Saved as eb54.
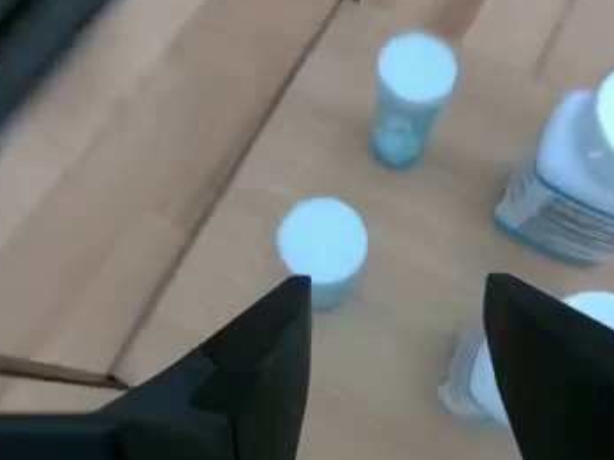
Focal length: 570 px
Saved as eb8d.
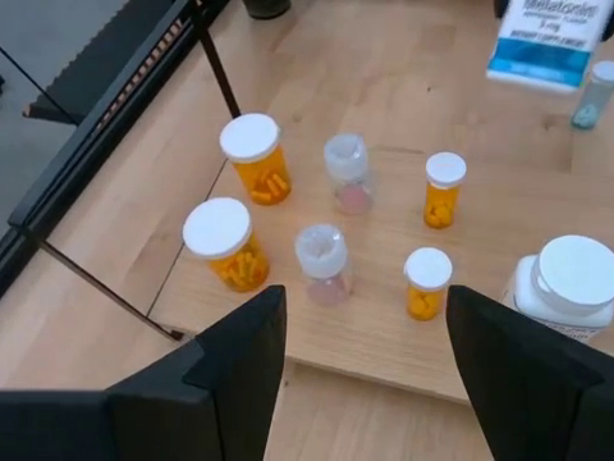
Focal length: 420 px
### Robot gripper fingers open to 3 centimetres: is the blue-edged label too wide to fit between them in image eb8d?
No.

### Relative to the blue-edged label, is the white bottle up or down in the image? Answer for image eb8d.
down

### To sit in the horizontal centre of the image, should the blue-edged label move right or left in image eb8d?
left

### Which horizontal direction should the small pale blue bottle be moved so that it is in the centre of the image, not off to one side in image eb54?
left

